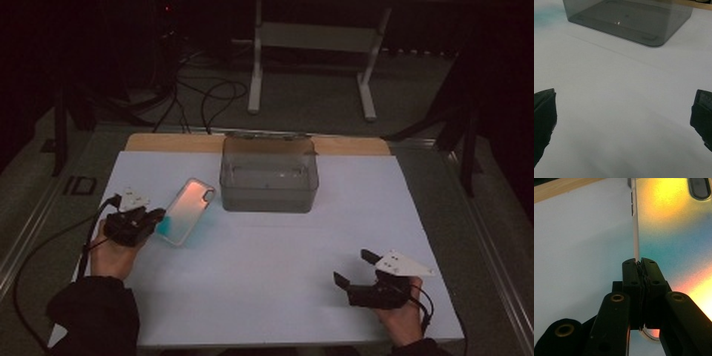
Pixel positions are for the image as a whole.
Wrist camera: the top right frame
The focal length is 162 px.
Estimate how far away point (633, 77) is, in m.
0.215
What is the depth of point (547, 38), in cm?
30.7
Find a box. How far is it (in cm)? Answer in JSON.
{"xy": [628, 17], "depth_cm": 25.1}
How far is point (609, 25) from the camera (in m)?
0.285
